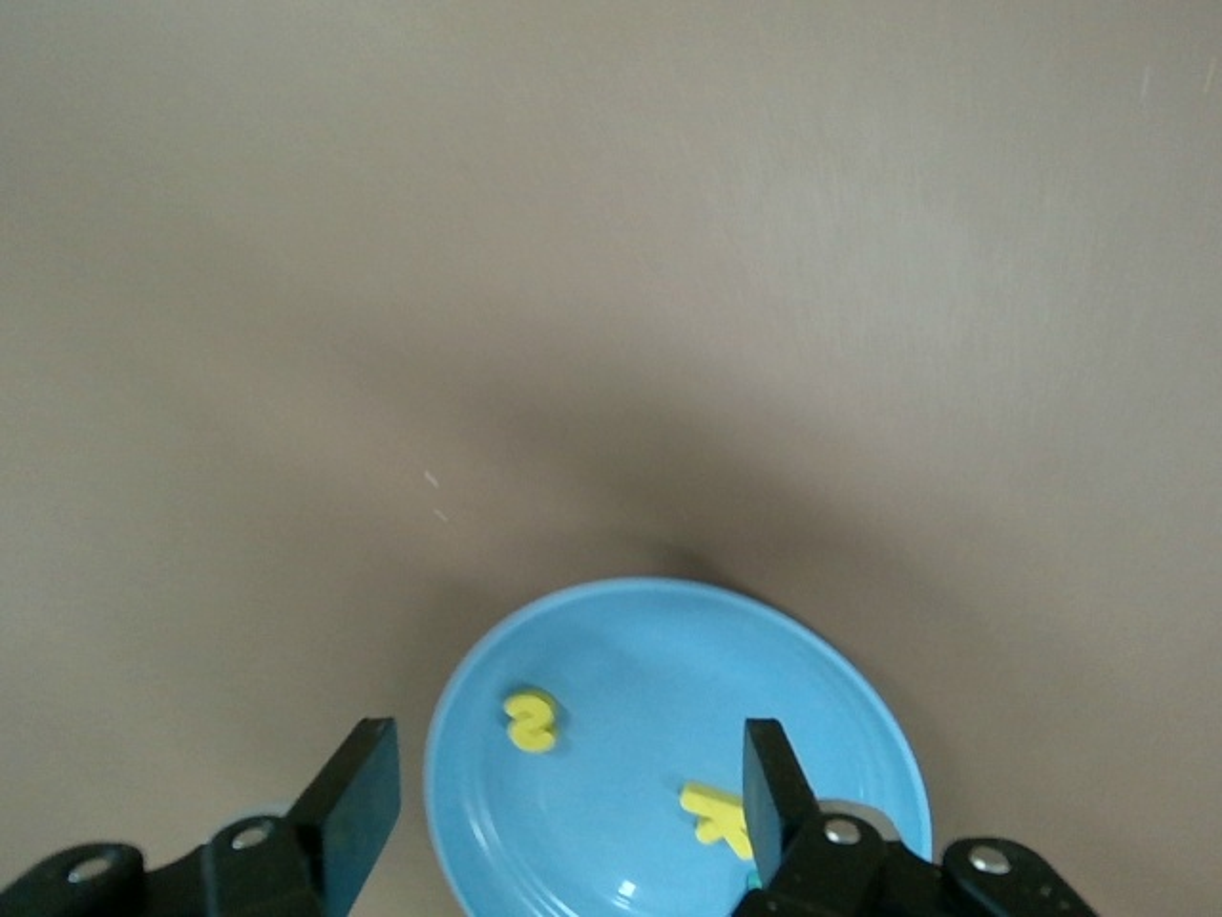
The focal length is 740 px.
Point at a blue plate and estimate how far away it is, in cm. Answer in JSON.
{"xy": [655, 667], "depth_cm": 30.0}
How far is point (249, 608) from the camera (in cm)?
34.5
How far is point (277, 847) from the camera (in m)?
0.106
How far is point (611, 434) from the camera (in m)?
0.292
